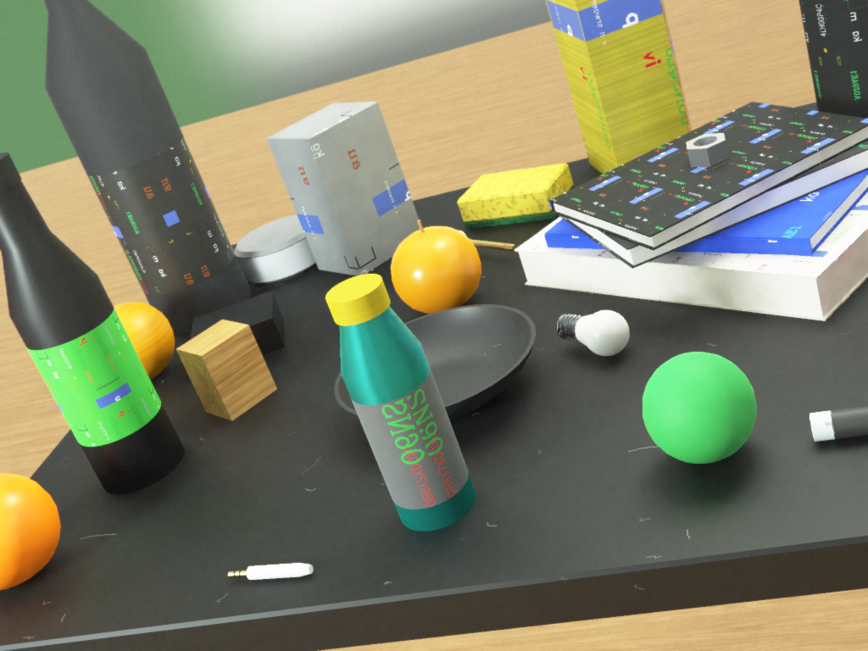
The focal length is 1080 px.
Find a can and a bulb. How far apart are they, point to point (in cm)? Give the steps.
Can: pixel (275, 252), depth ≈ 97.8 cm
Bulb: pixel (596, 331), depth ≈ 66.9 cm
Difference in the image plane ≈ 25.4 cm
Depth difference = 97.8 − 66.9 = 30.9 cm
Straight-line distance = √(difference in the image plane² + depth difference²) = √(25.4² + 30.9²) = 40.0 cm
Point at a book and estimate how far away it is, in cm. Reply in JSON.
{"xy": [702, 195], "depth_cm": 69.4}
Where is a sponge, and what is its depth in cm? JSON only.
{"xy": [514, 196], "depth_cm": 92.3}
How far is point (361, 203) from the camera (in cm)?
93.0
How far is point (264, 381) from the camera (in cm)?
78.8
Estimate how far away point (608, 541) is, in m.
0.526
